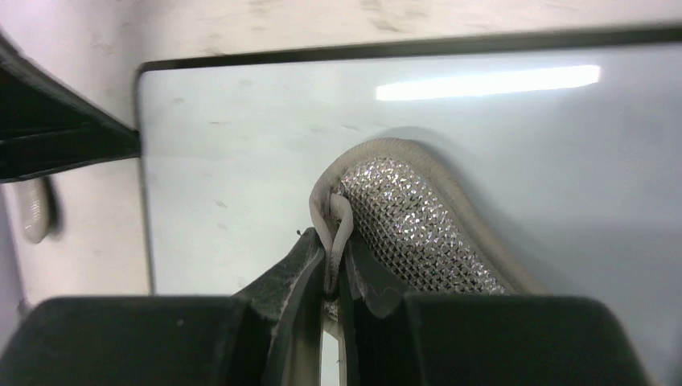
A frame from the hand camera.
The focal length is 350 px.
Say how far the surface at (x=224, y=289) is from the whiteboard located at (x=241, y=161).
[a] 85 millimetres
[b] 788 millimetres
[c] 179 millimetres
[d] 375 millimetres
[a] 85 millimetres
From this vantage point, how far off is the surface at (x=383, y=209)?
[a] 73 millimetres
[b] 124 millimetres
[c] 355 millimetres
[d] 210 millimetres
[b] 124 millimetres
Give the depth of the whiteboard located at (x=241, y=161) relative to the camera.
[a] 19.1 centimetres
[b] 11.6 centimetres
[a] 19.1 centimetres
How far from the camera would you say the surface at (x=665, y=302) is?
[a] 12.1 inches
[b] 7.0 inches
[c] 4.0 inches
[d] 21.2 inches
[c] 4.0 inches
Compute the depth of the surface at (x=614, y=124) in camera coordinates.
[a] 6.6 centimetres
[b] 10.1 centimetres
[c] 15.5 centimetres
[b] 10.1 centimetres
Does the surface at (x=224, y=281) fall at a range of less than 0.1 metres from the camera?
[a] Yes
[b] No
[b] No
